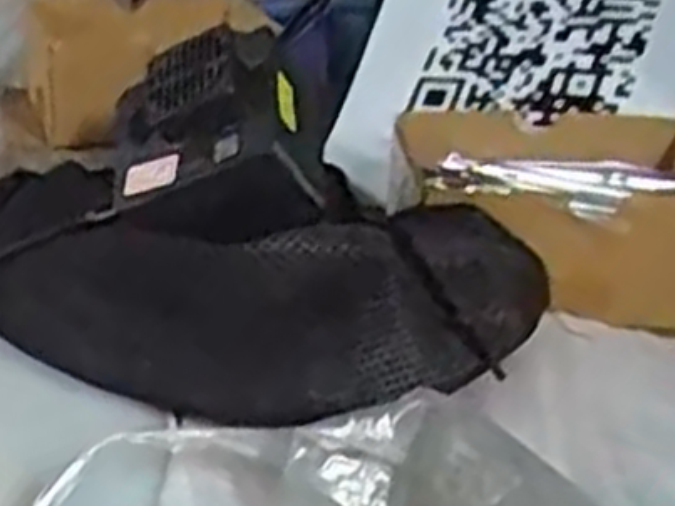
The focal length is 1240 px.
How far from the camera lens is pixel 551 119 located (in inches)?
29.07

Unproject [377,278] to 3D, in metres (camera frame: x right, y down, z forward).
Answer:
(0.015, 0.011, 0.513)

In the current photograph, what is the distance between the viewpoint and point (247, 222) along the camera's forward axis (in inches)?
19.92

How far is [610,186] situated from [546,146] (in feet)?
0.200

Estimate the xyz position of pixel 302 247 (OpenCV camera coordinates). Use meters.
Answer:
(-0.015, -0.002, 0.512)

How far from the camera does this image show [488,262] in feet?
1.792

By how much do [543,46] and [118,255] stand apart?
339 mm

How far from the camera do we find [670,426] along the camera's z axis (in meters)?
0.531

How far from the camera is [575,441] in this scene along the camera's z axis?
52.2 centimetres

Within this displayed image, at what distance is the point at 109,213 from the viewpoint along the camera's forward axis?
532 millimetres

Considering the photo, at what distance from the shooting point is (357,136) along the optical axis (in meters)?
0.830

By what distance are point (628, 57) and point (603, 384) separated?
26.1 cm

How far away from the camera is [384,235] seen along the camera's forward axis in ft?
1.775

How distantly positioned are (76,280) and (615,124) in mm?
321

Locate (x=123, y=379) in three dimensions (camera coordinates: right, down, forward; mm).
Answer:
(-91, 53, 520)

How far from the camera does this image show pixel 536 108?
745mm

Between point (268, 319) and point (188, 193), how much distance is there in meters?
0.062
